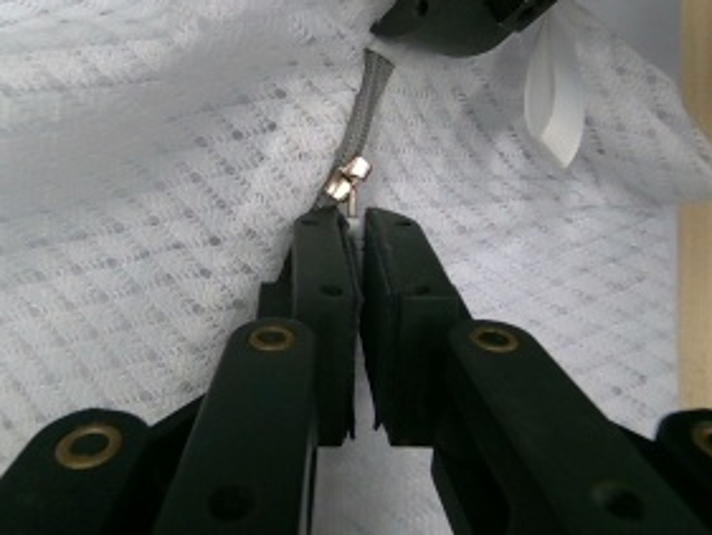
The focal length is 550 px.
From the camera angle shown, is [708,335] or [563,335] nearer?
[563,335]

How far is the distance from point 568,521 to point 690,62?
186mm

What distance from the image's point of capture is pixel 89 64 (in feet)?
0.27

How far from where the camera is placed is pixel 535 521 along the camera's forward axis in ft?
0.13

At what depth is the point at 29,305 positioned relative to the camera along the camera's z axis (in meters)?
0.09

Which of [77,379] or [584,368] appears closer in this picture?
[77,379]

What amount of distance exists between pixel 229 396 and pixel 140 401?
5.9 centimetres

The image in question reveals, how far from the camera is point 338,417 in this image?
0.216 ft

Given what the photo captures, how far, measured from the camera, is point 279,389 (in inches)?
1.92

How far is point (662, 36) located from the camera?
0.16m

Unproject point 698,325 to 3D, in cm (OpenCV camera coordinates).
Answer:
(9.1, 1.5, 15.4)

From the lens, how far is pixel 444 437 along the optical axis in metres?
0.07

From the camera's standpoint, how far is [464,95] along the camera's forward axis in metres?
0.12

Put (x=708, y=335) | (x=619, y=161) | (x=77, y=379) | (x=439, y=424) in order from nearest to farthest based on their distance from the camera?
(x=439, y=424), (x=77, y=379), (x=619, y=161), (x=708, y=335)

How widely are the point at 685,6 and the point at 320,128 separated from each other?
0.489 ft

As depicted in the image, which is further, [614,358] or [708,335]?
[708,335]

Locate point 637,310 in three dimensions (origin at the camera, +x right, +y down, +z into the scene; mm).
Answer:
(62, 9, 127)

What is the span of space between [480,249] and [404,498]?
5.4cm

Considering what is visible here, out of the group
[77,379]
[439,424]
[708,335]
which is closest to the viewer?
[439,424]

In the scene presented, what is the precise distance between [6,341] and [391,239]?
2.77 inches

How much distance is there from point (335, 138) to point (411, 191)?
2.0 cm

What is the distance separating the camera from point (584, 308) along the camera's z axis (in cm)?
12.5

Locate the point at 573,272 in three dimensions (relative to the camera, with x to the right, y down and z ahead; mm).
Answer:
(48, 1, 127)
